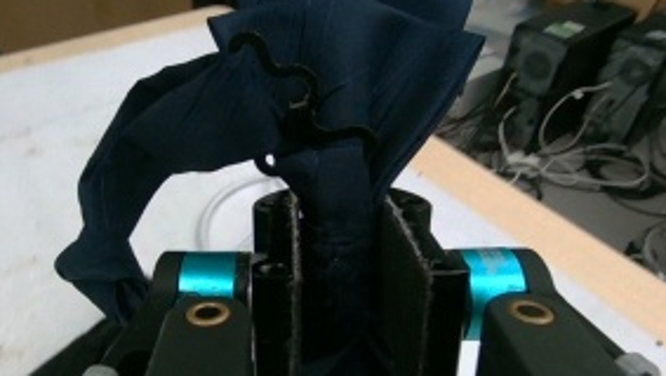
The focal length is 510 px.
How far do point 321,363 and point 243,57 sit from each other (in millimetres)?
62

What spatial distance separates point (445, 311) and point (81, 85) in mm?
556

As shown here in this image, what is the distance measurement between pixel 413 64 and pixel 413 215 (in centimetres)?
3.6

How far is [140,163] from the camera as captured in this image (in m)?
0.117

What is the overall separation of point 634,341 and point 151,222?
327 mm

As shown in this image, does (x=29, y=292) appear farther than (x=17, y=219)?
No

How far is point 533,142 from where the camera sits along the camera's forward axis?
1.596 metres

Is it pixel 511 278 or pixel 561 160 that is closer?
pixel 511 278

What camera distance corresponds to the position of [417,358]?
0.080m

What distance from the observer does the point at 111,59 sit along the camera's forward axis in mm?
585

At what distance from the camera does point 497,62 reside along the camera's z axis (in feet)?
5.891

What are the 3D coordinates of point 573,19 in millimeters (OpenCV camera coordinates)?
(675, -475, 1539)

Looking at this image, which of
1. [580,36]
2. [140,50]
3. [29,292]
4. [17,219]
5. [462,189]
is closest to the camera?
[29,292]

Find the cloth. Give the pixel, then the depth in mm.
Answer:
(340,62), 106 mm

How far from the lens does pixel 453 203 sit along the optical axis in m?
0.412

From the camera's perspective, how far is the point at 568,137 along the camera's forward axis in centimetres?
166.2

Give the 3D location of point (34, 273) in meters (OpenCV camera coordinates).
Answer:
(-0.203, 0.058, 0.328)

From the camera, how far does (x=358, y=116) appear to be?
0.345ft
